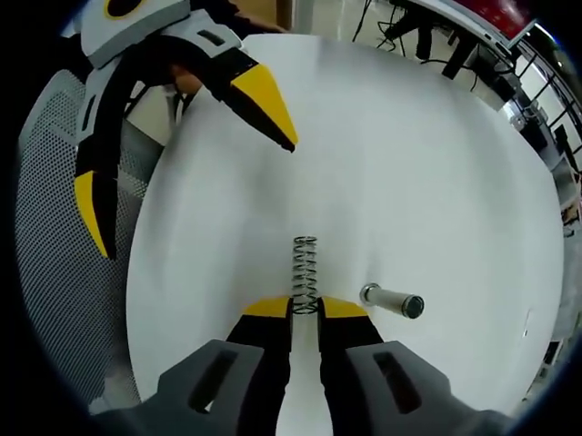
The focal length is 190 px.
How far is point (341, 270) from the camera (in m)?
0.125
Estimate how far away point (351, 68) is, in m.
0.192
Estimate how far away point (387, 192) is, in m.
0.142
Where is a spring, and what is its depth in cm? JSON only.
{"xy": [304, 244], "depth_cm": 12.7}
